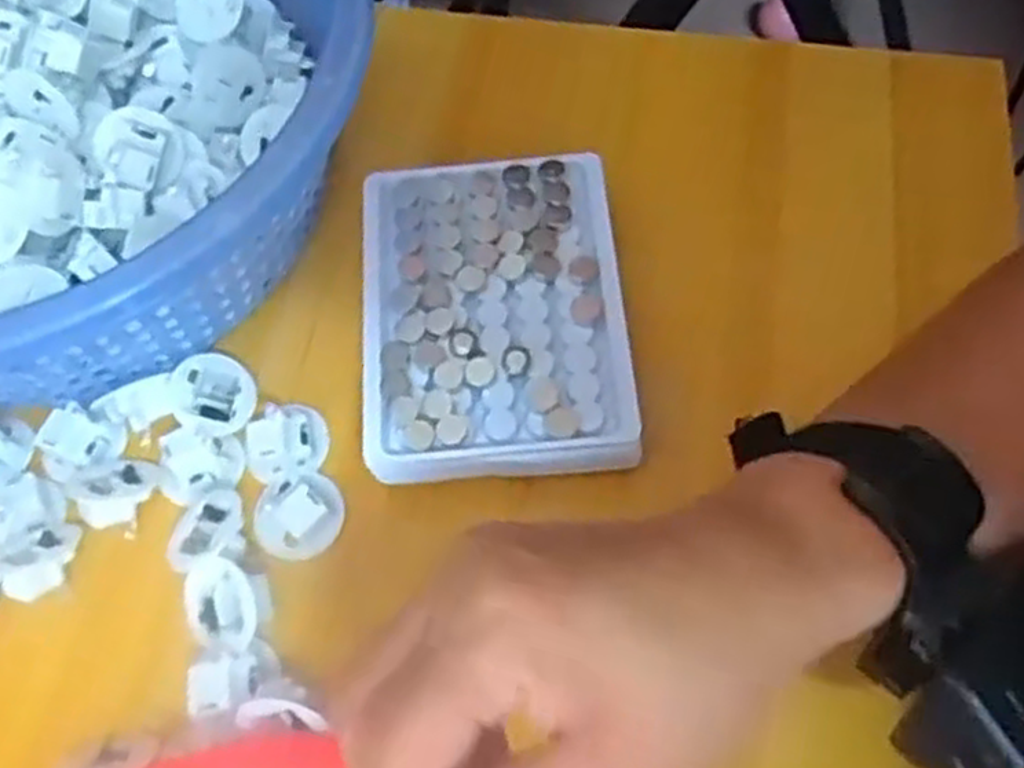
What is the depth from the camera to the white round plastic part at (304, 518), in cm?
36.8
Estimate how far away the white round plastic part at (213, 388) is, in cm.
38.7
